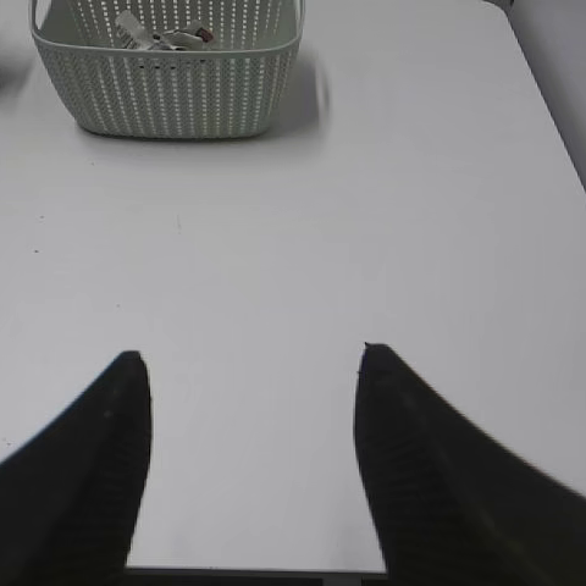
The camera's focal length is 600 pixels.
**What's the camera's distance to the basket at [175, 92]? Give it in m. Number only.**
0.453

**Which way to the basket from the tool tip, left or right?**
left

**Along the hand's up/down axis, how far is the basket from the gripper's pointing line? Give it in m. Number only. Count down as positive.**
-0.008

